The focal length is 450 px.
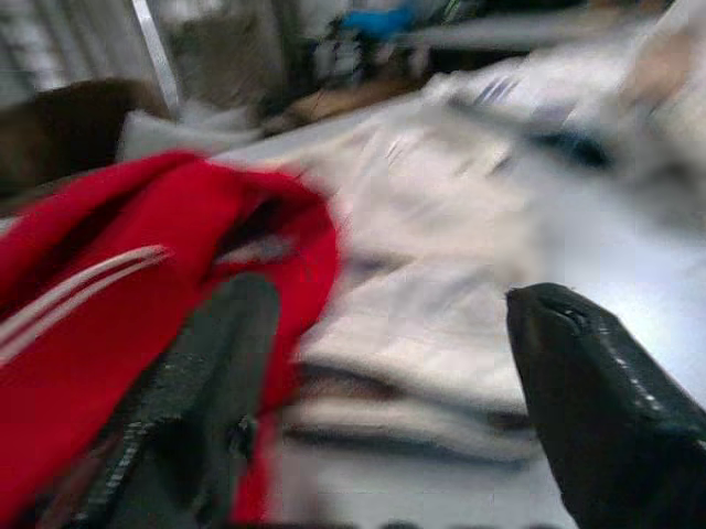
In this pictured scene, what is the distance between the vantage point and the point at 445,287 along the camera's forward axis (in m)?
0.216

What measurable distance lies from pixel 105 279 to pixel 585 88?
52.3 cm

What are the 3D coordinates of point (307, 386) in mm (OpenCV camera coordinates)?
(-23, 55, 206)

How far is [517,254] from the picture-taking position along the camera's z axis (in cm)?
27.6

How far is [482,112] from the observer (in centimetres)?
61.3

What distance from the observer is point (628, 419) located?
0.061 m

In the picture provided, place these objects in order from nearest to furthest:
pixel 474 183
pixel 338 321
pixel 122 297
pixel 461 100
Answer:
1. pixel 122 297
2. pixel 338 321
3. pixel 474 183
4. pixel 461 100

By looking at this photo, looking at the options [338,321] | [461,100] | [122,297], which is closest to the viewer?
[122,297]

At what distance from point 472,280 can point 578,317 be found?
0.143m

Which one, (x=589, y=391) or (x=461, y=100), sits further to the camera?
(x=461, y=100)

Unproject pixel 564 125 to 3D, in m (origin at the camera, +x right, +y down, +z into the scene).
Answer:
(0.216, -0.148, 0.470)

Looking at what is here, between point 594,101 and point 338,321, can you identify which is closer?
point 338,321

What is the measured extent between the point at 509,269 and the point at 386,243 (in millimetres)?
75

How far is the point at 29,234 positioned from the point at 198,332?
0.131 m

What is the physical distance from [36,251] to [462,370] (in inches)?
6.50

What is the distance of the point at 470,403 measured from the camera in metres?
0.174

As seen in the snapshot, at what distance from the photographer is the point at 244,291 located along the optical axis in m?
0.088

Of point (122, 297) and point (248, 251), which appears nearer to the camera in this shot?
point (122, 297)

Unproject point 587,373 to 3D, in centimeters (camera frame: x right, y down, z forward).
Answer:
(3.5, 1.6, 6.9)

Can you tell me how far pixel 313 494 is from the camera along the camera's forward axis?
193 mm

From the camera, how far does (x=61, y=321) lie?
145 millimetres

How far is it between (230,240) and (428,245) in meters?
0.117

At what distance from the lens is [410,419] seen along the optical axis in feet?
0.596
